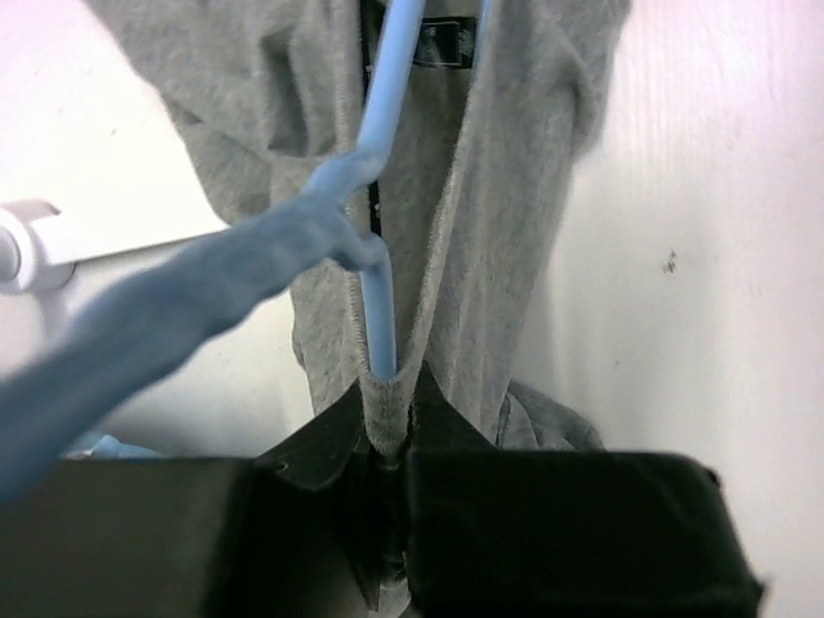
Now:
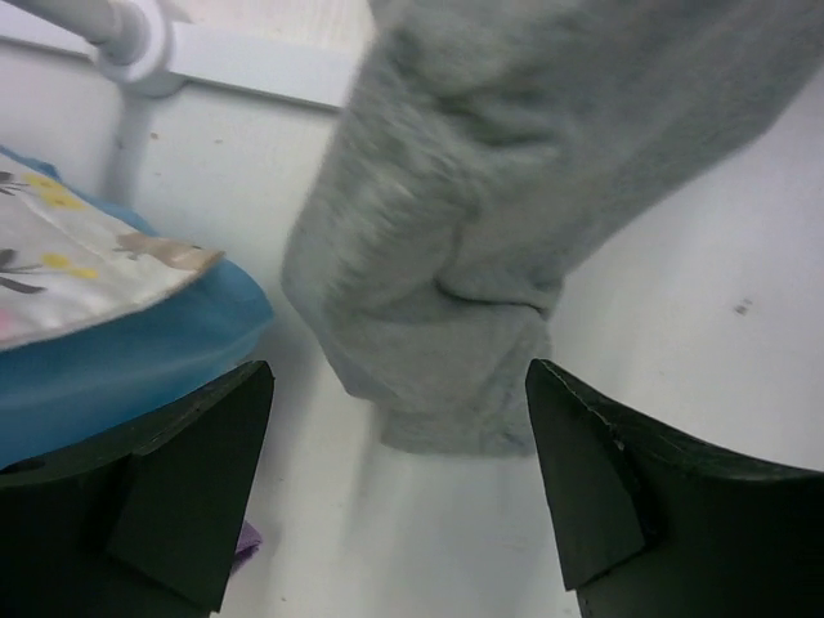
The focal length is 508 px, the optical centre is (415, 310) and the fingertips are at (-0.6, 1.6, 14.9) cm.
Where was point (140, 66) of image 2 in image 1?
[23, 272]
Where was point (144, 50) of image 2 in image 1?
[20, 258]
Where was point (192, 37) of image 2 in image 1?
[53, 229]
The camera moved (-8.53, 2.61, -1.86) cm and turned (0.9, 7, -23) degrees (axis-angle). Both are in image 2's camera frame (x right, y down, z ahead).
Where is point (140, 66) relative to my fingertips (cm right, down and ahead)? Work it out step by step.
In image 1: (23, 272)
Lens distortion: small
Without the rotation = (23, 272) rotated by (-0.9, -7, 23) degrees = (-32, 97)
Disparity in x = -32 − 140 = -172 px
Pixels from centre = -32 − 415 = -447 px
Depth = (focal length × move right − pixels from centre × move ahead) ÷ disparity = (508 × (-8.53) − (-447) × (-1.86)) ÷ (-172) = (-4333.24 − 831.42) ÷ (-172) = -5164.66 ÷ (-172) = 30.0 cm
Right of the camera ≈ -16.5 cm
Down from the camera ≈ -14.6 cm
From the fingertips = (right, down, depth) − fingertips = (-16.5, -14.6, 30.0) − (-0.6, 1.6, 14.9) = (-15.9, -16.2, 15.1) cm
Between the fingers? no
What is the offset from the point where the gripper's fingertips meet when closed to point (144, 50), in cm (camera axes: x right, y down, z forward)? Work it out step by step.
In image 1: (20, 258)
Lens distortion: small
Without the rotation = (20, 258) rotated by (-0.9, -7, 23) degrees = (-29, 82)
Disparity in x = -29 − 144 = -173 px
Pixels from centre = -29 − 415 = -444 px
Depth = (focal length × move right − pixels from centre × move ahead) ÷ disparity = (508 × (-8.53) − (-444) × (-1.86)) ÷ (-173) = (-4333.24 − 825.84) ÷ (-173) = -5159.08 ÷ (-173) = 29.8 cm
Right of the camera ≈ -16.1 cm
Down from the camera ≈ -15.4 cm
From the fingertips = (right, down, depth) − fingertips = (-16.1, -15.4, 29.8) − (-0.6, 1.6, 14.9) = (-15.5, -17.0, 14.9) cm
Between the fingers? no
